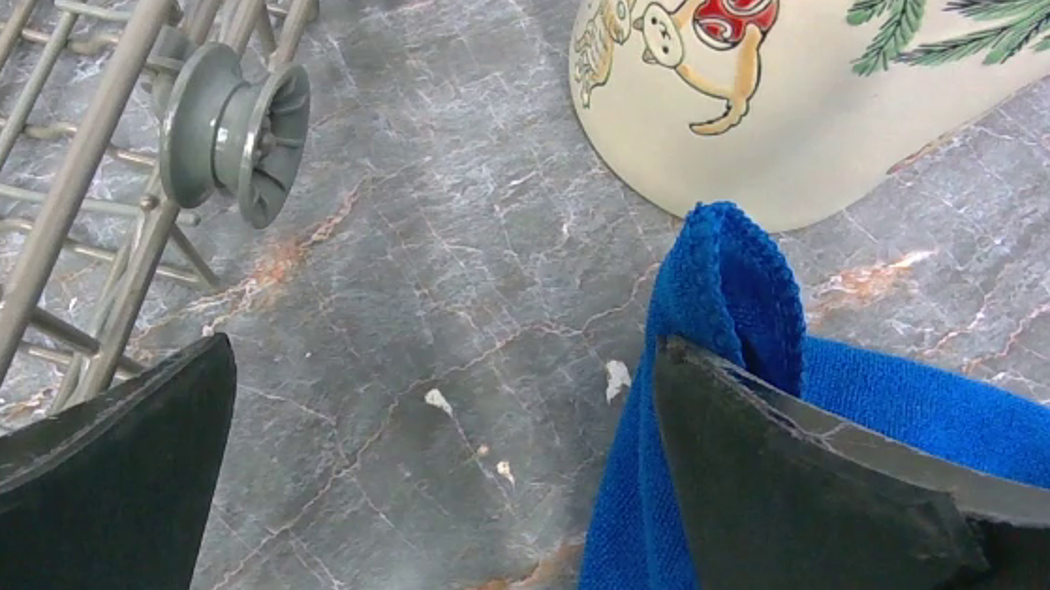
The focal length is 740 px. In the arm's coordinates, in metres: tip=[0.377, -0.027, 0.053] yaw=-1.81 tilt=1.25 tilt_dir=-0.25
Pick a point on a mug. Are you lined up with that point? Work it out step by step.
Mug: at (793, 21)
Where the gripper would land if lowered vertically: (431, 401)
Offset right in the picture ≈ 0.062 m
Offset up in the picture ≈ 0.053 m
Picture right, in the arm's axes = (cos(yaw), sin(yaw)) = (cos(-1.81), sin(-1.81)) = (-0.237, -0.972)
Picture up, in the arm's axes = (-sin(yaw), cos(yaw)) = (0.972, -0.237)
Move = offset right × picture right + offset up × picture up = 0.062 × (-0.237, -0.972) + 0.053 × (0.972, -0.237) = (0.037, -0.073) m
Goal = tip + move = (0.377, -0.027) + (0.037, -0.073) = (0.414, -0.100) m
Length of the move = √(0.037² + (-0.073)²) = 0.082 m
Lined up (within 0.02 m)? 0.082 ≥ 0.02, so no
